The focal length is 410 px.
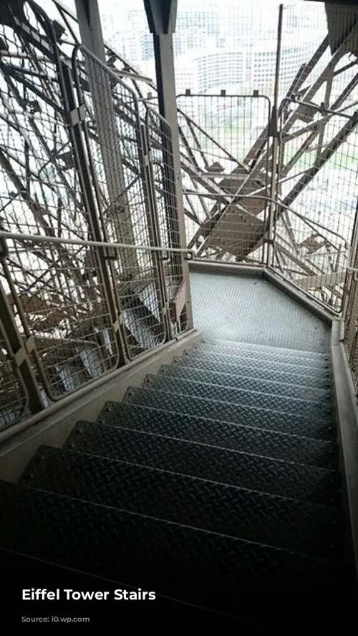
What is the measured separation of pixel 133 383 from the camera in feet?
8.20

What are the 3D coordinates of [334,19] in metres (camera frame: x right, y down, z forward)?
(1.43, -2.76, 3.78)

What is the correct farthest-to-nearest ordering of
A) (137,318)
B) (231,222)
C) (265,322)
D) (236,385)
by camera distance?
(231,222)
(265,322)
(137,318)
(236,385)

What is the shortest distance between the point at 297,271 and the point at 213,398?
3.06m

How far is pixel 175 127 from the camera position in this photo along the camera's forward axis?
288 cm

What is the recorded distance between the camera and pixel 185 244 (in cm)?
335

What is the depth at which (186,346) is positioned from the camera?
3447mm

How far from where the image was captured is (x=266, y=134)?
4.73 m

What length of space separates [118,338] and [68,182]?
1.56 meters

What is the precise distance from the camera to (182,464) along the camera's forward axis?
1699 millimetres

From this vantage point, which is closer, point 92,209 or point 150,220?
point 92,209

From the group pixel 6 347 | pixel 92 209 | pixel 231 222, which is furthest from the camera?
pixel 231 222

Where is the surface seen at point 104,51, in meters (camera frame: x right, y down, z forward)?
(-0.65, -2.32, 3.54)

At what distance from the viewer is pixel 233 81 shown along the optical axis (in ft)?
14.7

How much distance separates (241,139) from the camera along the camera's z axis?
5.06m

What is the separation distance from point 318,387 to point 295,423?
26.7 inches

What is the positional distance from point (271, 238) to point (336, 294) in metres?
0.99

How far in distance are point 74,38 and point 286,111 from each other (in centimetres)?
231

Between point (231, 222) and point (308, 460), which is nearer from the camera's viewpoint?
point (308, 460)

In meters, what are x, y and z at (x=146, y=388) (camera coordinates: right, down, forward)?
(-0.20, 0.44, 2.55)

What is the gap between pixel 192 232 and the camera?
6242 millimetres

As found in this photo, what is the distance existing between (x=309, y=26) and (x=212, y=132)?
4.73 feet

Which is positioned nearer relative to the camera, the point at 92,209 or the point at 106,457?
the point at 106,457
